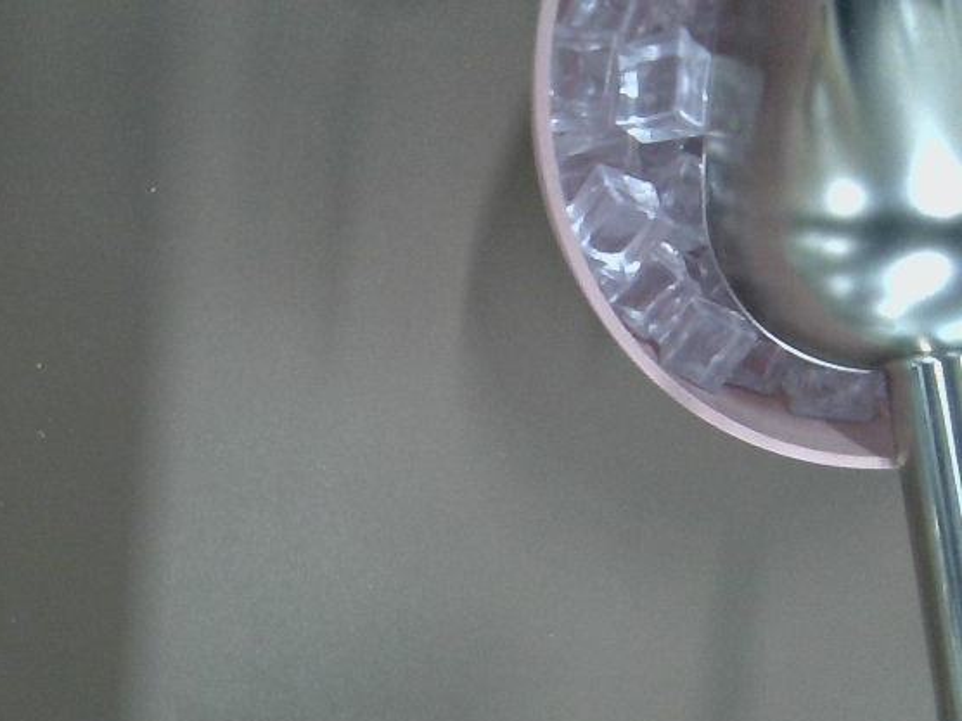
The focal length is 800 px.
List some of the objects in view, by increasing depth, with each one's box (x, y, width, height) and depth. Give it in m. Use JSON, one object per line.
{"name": "clear plastic cube", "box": [568, 164, 100, 107], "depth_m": 0.221}
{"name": "clear plastic cube", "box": [550, 36, 66, 75], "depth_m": 0.222}
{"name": "pink bowl", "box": [533, 0, 363, 469], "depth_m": 0.225}
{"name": "clear plastic cube", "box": [616, 28, 95, 116], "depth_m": 0.225}
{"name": "clear plastic cube", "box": [659, 297, 99, 95], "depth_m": 0.230}
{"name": "clear plastic cube", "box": [607, 244, 92, 97], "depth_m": 0.231}
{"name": "clear plastic cube", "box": [782, 361, 104, 61], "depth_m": 0.240}
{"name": "clear plastic cube", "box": [728, 339, 68, 55], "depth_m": 0.245}

